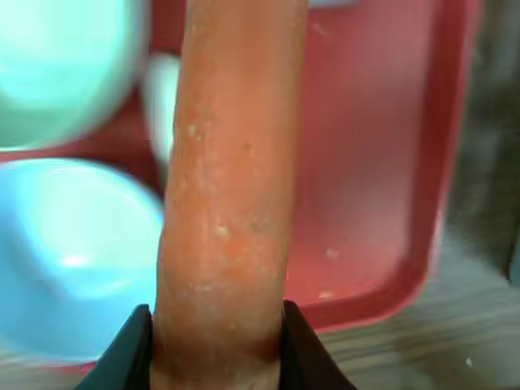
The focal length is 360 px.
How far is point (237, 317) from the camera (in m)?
0.074
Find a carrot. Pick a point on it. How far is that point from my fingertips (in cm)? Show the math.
Where the fingertips would meet: at (215, 322), depth ≈ 9.5 cm
Carrot: at (229, 164), depth ≈ 7.4 cm
Ahead = object depth − fingertip depth = 7.4 − 9.5 = -2.1 cm
Right of the fingertips ≈ 0.3 cm
Down from the fingertips ≈ -4.1 cm
Straight-line distance = √(ahead² + right² + down²) = √((-2.1)² + 0.3² + (-4.1)²) = 4.6 cm
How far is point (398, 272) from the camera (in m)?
0.257
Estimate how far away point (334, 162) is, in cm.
22.1
